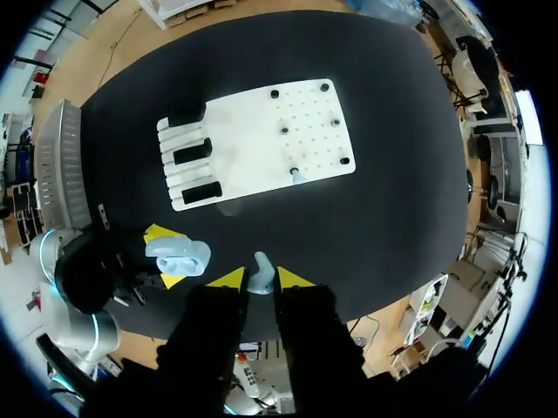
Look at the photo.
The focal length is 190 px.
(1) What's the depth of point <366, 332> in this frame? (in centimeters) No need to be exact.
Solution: ~111 centimeters
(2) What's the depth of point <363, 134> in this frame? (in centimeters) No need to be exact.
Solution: ~26 centimeters
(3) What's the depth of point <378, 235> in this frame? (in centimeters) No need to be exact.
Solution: ~29 centimeters
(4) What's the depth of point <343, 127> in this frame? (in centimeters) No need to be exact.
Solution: ~25 centimeters
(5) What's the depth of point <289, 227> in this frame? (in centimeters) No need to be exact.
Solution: ~29 centimeters
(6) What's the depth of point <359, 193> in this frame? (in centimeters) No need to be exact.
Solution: ~28 centimeters
